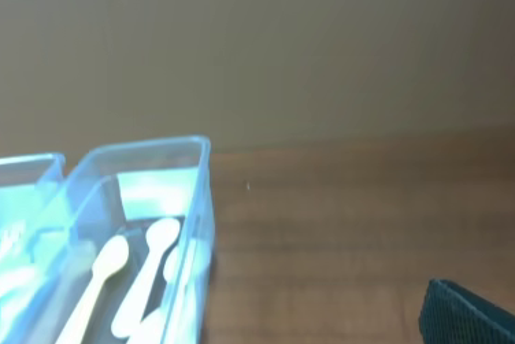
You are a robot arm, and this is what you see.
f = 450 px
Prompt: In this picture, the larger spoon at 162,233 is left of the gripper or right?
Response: left

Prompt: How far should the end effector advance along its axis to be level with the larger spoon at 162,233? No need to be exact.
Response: about 31 cm

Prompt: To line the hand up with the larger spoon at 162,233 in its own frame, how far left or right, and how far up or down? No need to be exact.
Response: 5 cm to the left / 21 cm down

